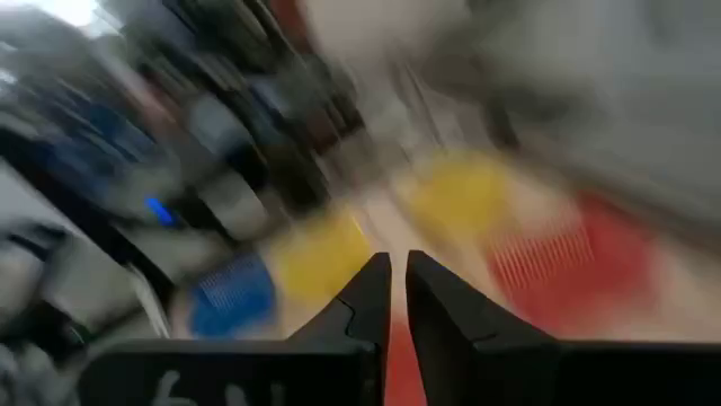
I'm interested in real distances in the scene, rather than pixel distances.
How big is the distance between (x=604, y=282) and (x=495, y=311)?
0.41 m

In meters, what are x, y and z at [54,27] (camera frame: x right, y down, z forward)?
(-0.527, -0.299, 0.615)

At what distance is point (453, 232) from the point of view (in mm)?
545

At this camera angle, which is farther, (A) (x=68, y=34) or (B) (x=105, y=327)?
(B) (x=105, y=327)

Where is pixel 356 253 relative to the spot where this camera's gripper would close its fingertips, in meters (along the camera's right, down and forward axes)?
(-0.025, 0.059, 0.481)

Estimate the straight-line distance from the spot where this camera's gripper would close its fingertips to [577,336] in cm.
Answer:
35.2

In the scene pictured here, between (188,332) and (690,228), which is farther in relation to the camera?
(188,332)

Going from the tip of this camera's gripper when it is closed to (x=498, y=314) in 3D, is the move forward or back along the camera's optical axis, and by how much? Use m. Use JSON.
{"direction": "back", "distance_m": 0.042}

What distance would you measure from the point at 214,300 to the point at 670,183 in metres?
0.67

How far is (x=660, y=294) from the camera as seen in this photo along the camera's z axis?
366mm

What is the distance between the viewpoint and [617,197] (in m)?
0.47

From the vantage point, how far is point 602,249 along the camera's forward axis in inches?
16.72

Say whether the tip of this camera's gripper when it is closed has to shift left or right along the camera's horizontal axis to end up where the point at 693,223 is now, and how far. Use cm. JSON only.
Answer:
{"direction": "right", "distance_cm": 35.2}

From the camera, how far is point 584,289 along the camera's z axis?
0.40 meters

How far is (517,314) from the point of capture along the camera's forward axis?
0.41 m

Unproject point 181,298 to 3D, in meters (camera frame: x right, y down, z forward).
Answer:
(-0.334, 0.170, 0.663)

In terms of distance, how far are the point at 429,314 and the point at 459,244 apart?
459 millimetres

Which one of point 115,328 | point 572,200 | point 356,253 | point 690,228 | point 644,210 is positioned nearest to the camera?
point 690,228

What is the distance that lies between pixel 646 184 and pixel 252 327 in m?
0.60

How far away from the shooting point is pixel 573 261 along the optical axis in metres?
0.43

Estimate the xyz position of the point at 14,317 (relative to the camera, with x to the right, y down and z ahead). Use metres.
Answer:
(-0.719, 0.230, 0.743)

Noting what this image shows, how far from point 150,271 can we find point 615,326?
2.498 ft

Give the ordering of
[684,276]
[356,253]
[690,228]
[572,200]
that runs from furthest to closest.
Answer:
[356,253], [572,200], [690,228], [684,276]

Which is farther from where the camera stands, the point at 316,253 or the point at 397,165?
the point at 397,165

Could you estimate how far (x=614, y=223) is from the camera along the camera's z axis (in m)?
0.44

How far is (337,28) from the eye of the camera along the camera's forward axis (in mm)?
556

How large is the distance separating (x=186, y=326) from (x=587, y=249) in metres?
0.60
